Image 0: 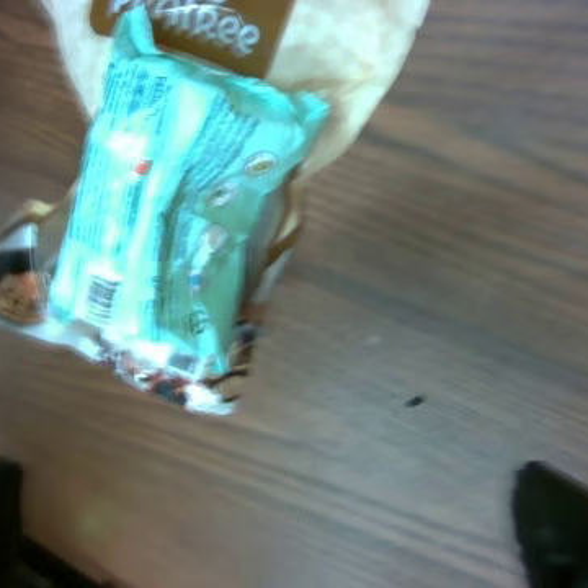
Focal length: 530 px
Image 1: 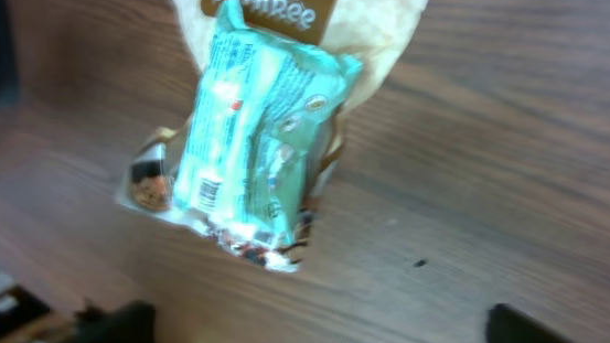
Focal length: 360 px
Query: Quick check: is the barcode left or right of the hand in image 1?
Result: left
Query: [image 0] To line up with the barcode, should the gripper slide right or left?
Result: left
